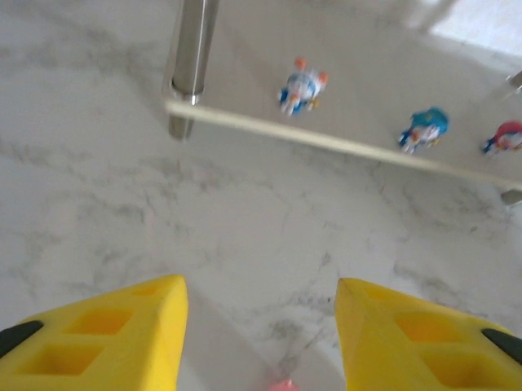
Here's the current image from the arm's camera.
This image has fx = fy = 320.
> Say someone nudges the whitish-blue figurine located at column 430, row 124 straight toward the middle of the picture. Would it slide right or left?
left
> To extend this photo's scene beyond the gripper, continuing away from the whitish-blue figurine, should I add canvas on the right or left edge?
left
